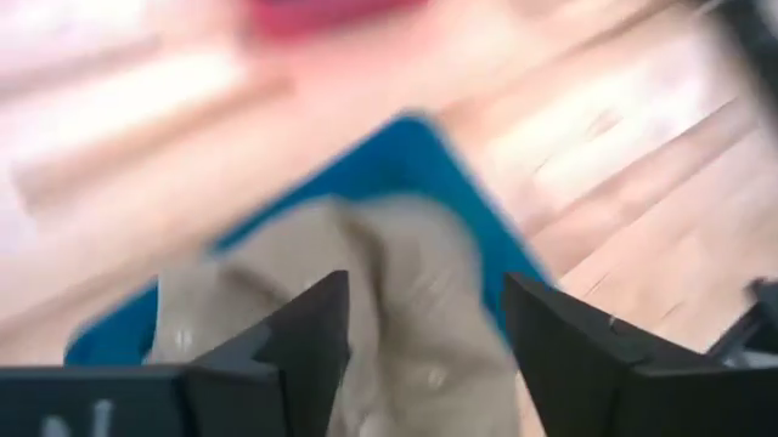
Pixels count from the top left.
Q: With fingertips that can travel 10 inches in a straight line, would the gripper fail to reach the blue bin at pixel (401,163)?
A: nope
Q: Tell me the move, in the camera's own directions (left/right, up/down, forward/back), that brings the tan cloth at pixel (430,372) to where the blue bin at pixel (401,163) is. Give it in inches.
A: left 0.5, then up 4.7, then forward 4.1
